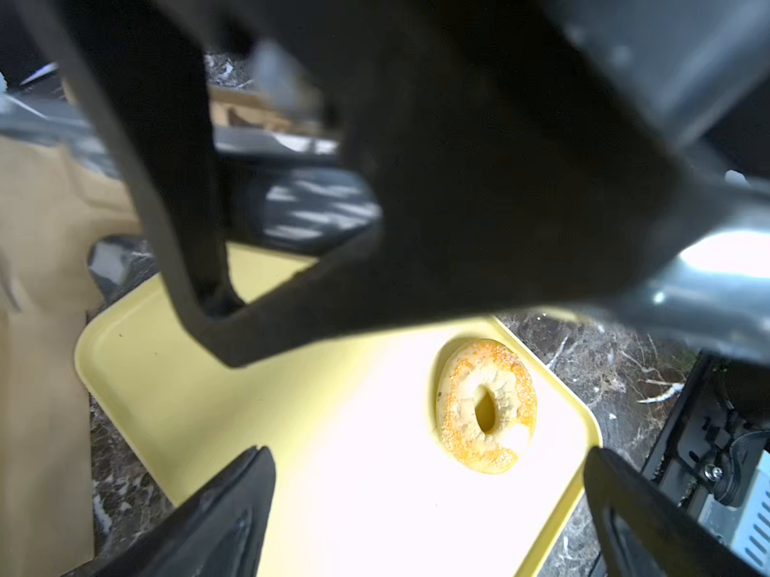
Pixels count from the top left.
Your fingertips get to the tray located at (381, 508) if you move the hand 4 cm to the left, 18 cm down and 9 cm forward.
